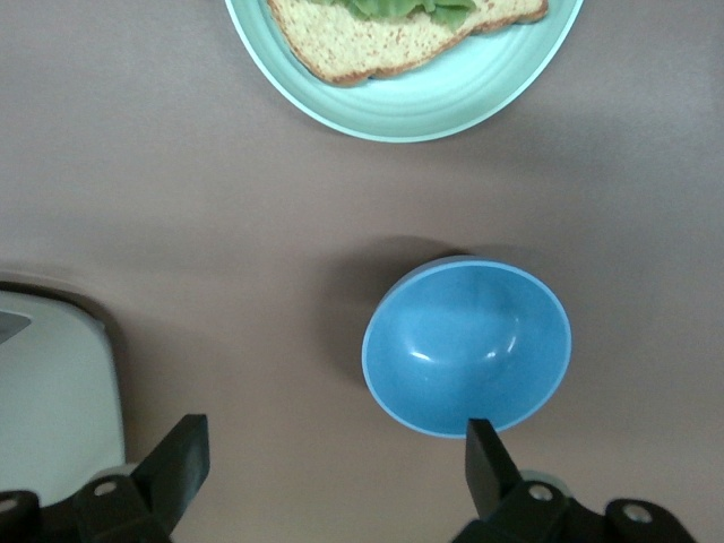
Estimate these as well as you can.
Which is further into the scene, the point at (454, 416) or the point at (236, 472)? The point at (236, 472)
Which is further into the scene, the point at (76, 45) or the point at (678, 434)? The point at (678, 434)
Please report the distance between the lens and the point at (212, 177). 29.7 centimeters
